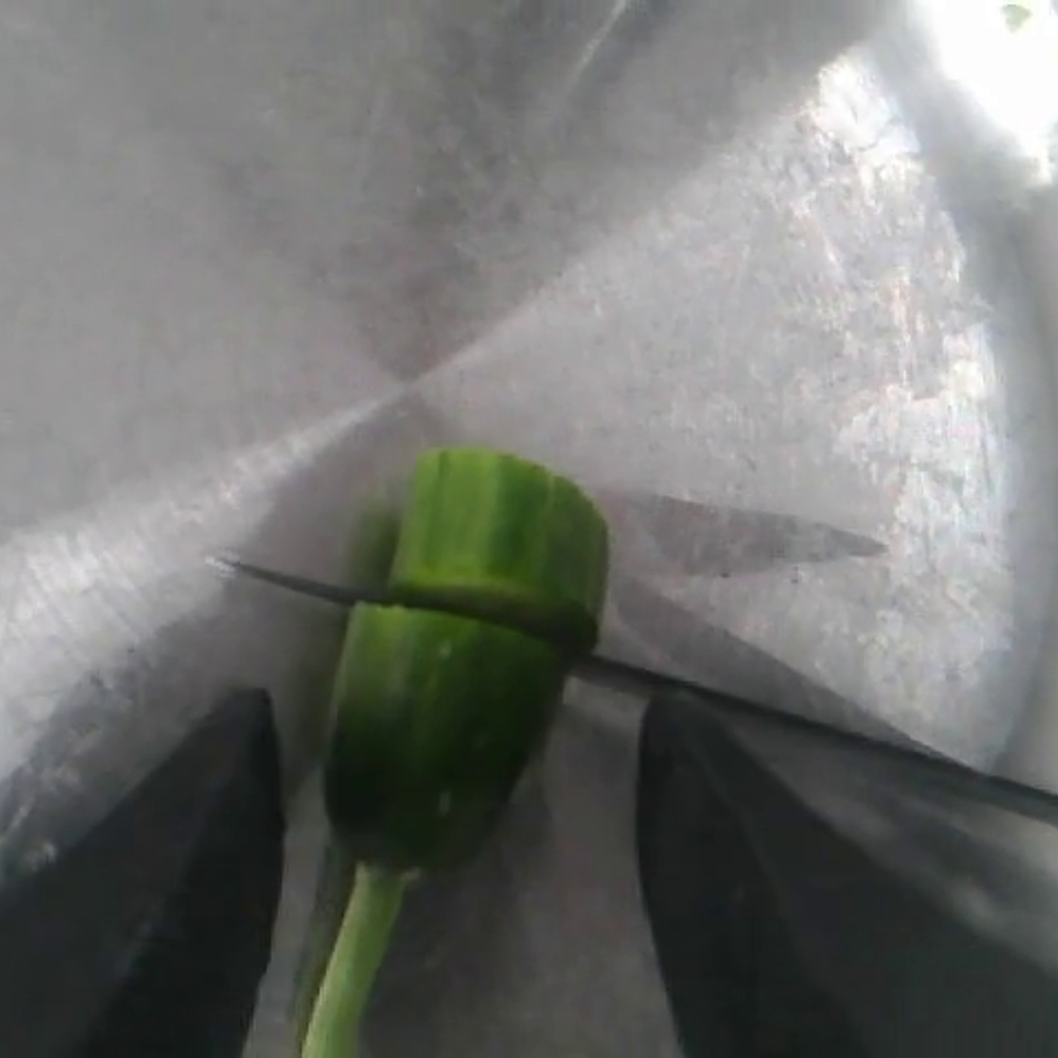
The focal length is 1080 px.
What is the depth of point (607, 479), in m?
0.14
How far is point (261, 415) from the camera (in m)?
0.13
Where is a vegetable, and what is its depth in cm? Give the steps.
Position in the image: (448, 688)
Edges: (331, 723), (508, 799)
Span in pixels = √((508 − 331)² + (799 − 723)²) = 193 px
Physical span ≈ 1.9 cm
Depth = focal length × physical span ÷ span in pixels = 1080 × 1.9 ÷ 193 = 10.6 cm
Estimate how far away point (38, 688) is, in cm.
11.4
